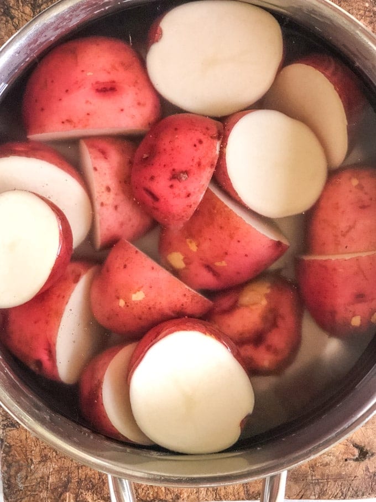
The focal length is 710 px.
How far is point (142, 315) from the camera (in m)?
0.360
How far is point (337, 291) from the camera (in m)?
0.360
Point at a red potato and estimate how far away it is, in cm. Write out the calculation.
Pixel: (89, 92)
Edges: (23, 101), (150, 84)
Span in pixels = sqrt((150 - 23)**2 + (101 - 84)**2) = 128 px
Actual span ~ 6.5 cm
Depth = focal length * actual span / span in pixels = 710 * 6.5 / 128 = 36.1 cm
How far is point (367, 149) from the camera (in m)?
0.370
